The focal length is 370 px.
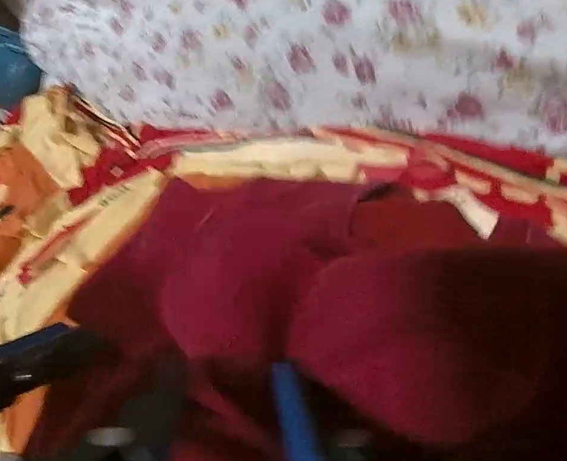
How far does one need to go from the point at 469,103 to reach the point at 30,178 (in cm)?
58.6

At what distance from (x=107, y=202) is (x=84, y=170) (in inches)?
6.00

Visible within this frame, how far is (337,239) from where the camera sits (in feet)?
0.68

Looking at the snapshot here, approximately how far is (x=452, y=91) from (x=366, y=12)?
0.320ft

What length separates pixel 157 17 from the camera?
1.392ft

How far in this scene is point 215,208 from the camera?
25.4 centimetres

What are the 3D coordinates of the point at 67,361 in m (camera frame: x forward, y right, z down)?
(0.136, -0.096, 0.058)

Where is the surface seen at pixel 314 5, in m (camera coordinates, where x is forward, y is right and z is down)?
(0.298, 0.037, -0.212)

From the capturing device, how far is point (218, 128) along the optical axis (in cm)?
42.9

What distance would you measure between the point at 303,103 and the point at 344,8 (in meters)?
0.10

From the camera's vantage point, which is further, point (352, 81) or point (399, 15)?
point (352, 81)

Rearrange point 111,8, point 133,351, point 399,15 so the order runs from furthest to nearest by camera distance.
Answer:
point 111,8, point 399,15, point 133,351

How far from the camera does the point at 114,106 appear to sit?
524 millimetres

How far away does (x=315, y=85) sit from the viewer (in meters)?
0.33

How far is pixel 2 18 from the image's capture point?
0.84m

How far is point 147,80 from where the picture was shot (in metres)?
0.46

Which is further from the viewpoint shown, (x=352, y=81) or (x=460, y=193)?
(x=352, y=81)

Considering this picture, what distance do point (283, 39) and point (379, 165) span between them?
0.518 feet

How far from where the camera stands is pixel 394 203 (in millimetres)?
216

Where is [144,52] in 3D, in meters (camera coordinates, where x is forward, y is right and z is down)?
(0.448, -0.183, -0.256)

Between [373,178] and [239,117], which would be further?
[239,117]

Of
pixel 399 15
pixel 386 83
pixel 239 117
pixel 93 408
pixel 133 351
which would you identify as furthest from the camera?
pixel 239 117

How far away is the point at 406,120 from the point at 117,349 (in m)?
0.28
